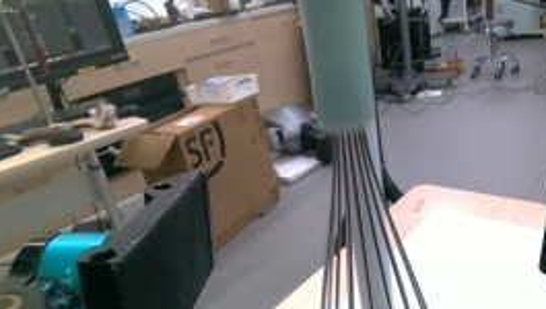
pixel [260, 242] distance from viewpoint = 191.0 cm
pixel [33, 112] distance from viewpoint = 211.9 cm
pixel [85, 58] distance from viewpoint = 175.0 cm
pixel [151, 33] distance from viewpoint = 260.1 cm
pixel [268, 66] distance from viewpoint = 315.2 cm
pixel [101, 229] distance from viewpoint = 221.1 cm
